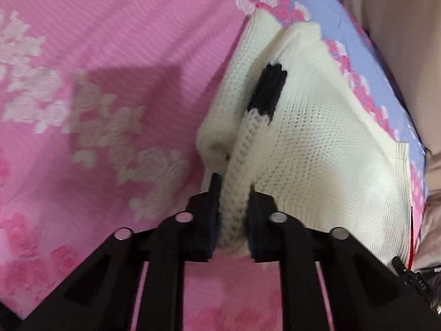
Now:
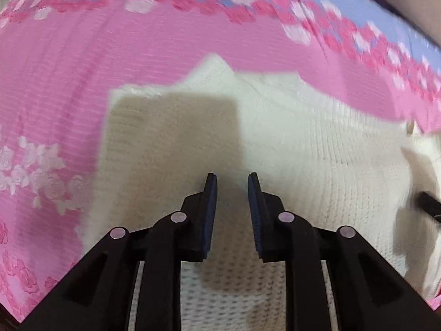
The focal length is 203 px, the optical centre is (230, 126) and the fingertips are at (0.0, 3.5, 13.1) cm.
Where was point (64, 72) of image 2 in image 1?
[161, 27]
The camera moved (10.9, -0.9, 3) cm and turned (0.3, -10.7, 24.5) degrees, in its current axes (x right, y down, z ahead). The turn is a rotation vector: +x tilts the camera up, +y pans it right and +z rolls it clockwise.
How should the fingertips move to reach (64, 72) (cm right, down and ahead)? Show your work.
Same point in image 1: (161, 27)
Lens distortion: too large to triangulate
Estimated depth ≈ 15.5 cm
Right of the camera ≈ -17.7 cm
Down from the camera ≈ -5.7 cm
From the fingertips = (right, down, depth) - fingertips = (-17.7, -5.7, 15.5) - (0.0, 3.5, 13.1) = (-17.7, -9.2, 2.4) cm
Would the fingertips close on that exact spot? no
